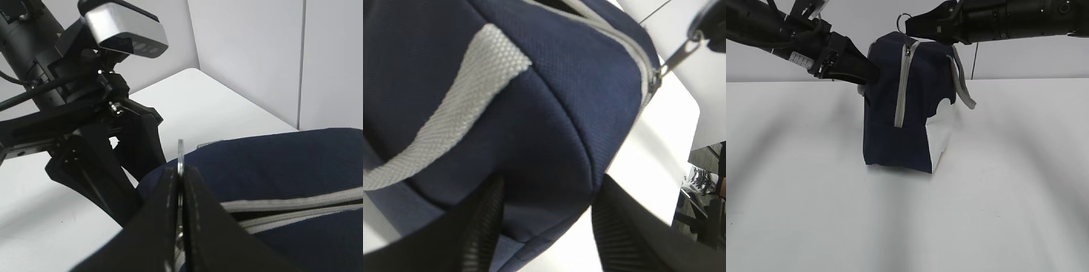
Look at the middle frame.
is the bag @ <561, 113> further away than 9 inches from cam
Yes or no?
no

Please compare the spot at pixel <663, 37> and the spot at pixel <527, 115> and say which is nearer to the camera.
the spot at pixel <527, 115>

nearer the camera? the spot at pixel <490, 93> or the spot at pixel <723, 76>
the spot at pixel <490, 93>

